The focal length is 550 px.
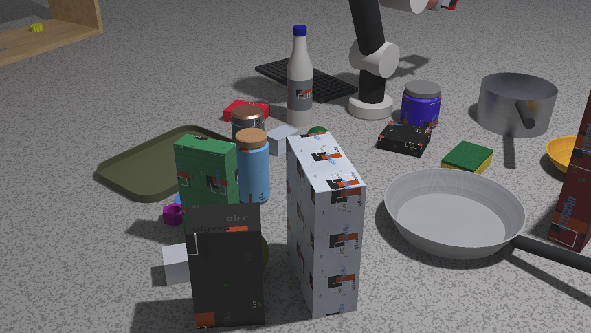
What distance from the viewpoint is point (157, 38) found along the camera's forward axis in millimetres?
1886

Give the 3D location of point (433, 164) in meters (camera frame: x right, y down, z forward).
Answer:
(0.290, -0.004, 1.154)

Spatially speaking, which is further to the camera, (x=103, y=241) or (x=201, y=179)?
(x=103, y=241)

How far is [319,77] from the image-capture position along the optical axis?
1.532 meters

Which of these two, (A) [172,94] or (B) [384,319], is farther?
(A) [172,94]

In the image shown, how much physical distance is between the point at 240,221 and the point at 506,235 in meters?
0.491

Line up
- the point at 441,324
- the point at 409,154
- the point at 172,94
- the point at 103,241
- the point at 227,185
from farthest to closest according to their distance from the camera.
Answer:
the point at 172,94
the point at 409,154
the point at 103,241
the point at 227,185
the point at 441,324

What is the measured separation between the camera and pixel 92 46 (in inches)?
71.23

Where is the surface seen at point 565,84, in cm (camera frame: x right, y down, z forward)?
(75.6, -23.0, 153.7)

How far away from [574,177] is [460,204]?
0.699 ft

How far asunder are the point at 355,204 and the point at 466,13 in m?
1.713

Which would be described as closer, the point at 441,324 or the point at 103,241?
the point at 441,324

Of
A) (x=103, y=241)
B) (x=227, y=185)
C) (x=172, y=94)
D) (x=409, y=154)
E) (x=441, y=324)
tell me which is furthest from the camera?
(x=172, y=94)

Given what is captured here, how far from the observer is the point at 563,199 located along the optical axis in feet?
2.921

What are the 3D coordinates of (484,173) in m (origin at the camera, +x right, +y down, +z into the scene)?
(0.387, 0.013, 1.126)

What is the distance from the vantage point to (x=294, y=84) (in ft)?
4.114

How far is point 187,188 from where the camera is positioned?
0.887 metres

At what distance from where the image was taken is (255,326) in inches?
30.36

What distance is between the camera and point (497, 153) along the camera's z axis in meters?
1.198

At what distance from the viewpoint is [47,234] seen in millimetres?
951

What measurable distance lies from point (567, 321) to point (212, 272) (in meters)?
0.505

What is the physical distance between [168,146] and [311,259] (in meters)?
0.591

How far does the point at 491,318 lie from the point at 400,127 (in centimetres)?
54.7
